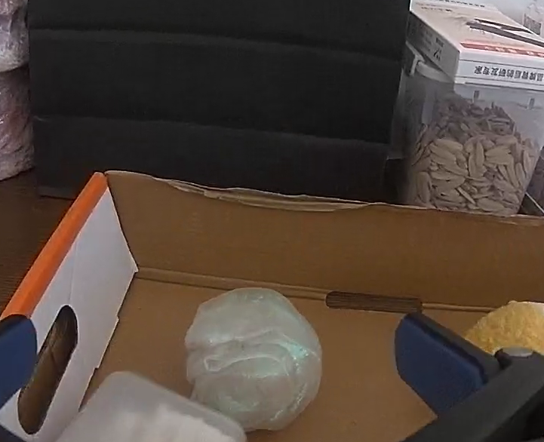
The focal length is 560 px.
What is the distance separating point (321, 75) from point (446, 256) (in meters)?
0.14

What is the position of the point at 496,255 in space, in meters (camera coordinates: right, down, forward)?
(0.131, 0.021, 0.312)

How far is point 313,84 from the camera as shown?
36.6cm

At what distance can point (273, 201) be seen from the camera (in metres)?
0.30

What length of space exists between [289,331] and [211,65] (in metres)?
0.20

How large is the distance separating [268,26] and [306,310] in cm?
17.9

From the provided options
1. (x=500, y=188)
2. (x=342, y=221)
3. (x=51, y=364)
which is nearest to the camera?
(x=51, y=364)

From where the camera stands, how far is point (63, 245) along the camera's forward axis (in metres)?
0.24

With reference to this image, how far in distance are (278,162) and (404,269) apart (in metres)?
0.12

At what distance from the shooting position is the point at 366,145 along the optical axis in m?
0.39

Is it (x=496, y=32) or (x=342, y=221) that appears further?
(x=496, y=32)

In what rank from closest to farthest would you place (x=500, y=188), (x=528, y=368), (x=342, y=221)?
(x=528, y=368), (x=342, y=221), (x=500, y=188)

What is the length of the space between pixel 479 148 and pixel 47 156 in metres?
0.31

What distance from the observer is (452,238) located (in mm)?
307

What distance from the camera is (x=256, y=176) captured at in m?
0.40

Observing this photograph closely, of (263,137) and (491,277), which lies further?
(263,137)

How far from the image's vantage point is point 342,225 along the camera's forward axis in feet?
1.00

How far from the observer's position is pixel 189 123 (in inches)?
15.11

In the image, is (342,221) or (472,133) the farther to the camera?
(472,133)

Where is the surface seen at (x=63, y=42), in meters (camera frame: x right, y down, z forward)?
(-0.141, -0.121, 0.351)

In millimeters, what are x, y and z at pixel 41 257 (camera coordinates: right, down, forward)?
(-100, 17, 231)

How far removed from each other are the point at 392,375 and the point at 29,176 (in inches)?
12.51

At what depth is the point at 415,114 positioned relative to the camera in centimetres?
38.6
